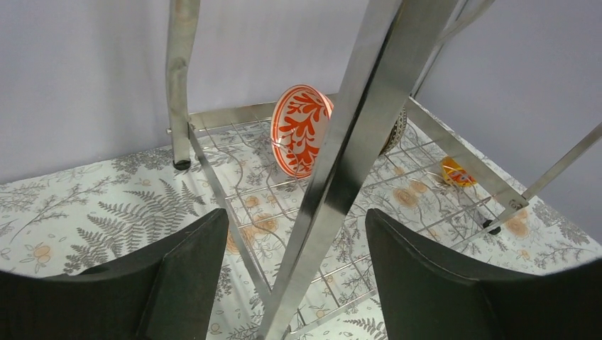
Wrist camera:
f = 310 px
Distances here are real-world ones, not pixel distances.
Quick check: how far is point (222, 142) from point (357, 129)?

Somewhere around 40.5 centimeters.

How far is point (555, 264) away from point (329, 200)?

About 49.9 centimeters apart.

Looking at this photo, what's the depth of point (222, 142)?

It's roughly 46.6 centimeters from the lens.

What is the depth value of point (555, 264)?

43.7 centimeters.

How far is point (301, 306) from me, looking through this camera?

Maybe 32.2 centimeters.

